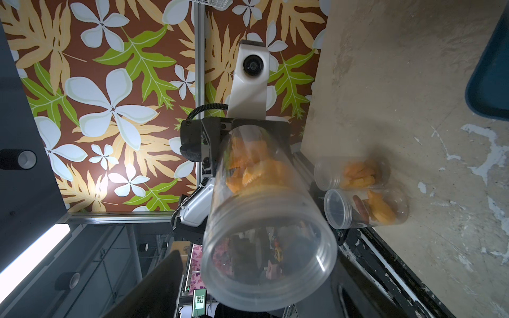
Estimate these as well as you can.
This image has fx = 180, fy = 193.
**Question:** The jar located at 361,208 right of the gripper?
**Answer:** yes

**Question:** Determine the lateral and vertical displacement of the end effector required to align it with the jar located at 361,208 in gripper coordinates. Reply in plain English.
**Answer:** To line the gripper up with the jar located at 361,208 in its own frame, it should move 18.8cm to the right and 12.5cm down.

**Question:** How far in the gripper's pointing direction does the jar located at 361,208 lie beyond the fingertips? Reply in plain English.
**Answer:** Measured along the approach axis, the fingertips are short of the jar located at 361,208 by 18.4cm.

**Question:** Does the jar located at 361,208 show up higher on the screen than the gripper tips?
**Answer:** Yes.

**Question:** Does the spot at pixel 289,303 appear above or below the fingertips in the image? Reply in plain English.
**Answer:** In the image, the spot at pixel 289,303 is below the fingertips.

